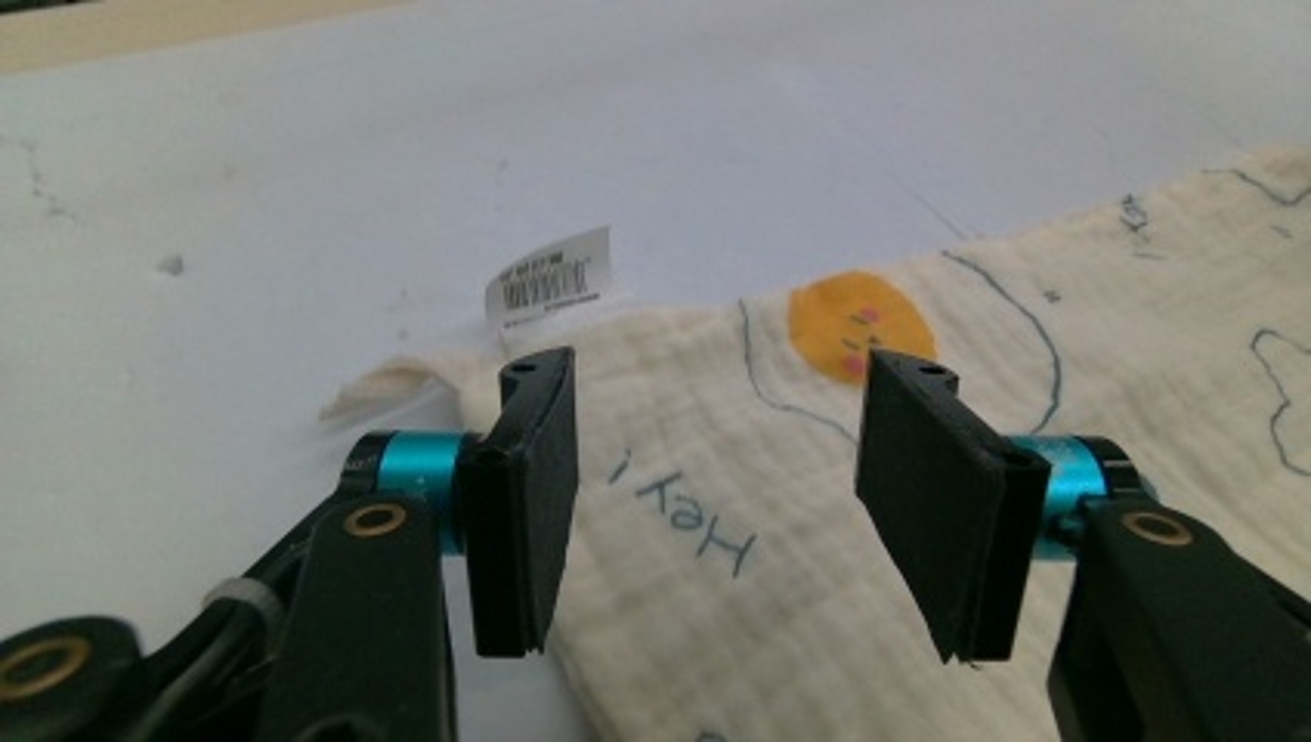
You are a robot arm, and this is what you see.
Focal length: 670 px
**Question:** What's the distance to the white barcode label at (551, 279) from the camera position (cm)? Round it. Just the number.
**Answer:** 17

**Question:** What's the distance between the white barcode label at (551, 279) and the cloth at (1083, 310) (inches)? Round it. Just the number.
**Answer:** 6

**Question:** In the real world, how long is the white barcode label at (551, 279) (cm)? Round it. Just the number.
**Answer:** 3

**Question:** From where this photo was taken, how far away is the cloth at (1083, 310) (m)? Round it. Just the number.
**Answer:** 0.18

